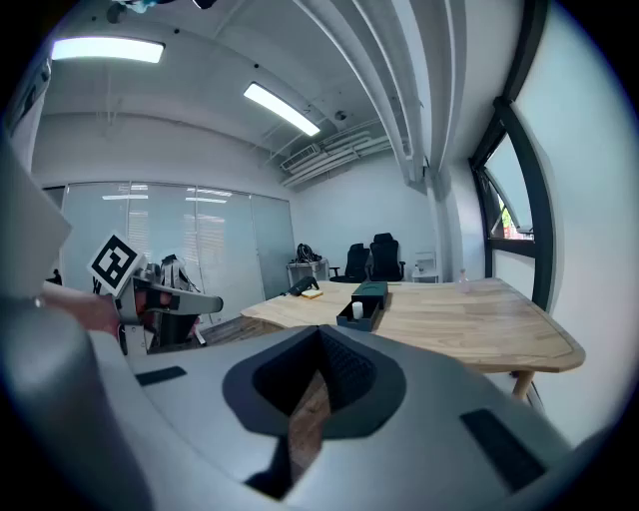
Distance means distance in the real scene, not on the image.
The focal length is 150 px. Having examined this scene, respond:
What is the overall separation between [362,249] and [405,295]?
7.180 feet

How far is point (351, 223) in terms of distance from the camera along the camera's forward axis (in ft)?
10.222

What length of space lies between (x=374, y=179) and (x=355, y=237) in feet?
4.117

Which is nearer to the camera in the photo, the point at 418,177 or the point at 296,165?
the point at 418,177

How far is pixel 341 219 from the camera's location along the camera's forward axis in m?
3.230

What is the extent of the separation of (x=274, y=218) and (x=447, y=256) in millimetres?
3579

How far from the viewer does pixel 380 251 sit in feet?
8.817

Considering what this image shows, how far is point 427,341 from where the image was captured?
13.81 inches

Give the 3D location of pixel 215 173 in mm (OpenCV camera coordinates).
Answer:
(-1983, -1501, 2336)

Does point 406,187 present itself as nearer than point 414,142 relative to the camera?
No

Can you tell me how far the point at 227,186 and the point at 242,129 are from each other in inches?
45.29

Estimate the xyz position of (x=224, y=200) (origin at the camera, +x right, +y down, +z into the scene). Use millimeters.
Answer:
(-1815, -990, 2508)

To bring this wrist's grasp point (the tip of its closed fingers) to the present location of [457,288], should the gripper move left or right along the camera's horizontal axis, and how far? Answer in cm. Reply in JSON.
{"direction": "right", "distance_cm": 75.5}

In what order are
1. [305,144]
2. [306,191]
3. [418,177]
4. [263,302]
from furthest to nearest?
[306,191] > [305,144] > [418,177] > [263,302]

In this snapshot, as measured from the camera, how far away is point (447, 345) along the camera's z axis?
30.3 cm

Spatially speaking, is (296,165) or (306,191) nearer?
(296,165)

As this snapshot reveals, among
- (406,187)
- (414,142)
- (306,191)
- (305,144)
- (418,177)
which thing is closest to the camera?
(414,142)

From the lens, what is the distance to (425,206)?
7.623 feet

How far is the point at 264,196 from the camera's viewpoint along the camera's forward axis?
10.589ft

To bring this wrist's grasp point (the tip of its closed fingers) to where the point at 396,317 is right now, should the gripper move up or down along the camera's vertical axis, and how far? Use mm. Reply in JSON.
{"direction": "down", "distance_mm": 209}

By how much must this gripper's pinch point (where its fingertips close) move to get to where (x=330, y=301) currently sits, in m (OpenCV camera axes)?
(0.072, 0.233, 0.731)

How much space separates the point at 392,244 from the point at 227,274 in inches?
120.89

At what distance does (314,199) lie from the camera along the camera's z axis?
3599 millimetres

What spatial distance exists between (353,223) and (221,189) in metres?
2.736

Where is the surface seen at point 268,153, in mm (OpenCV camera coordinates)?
(-1295, -2488, 3287)

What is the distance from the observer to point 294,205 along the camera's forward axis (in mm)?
3890

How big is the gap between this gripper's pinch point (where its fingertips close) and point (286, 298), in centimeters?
96.4
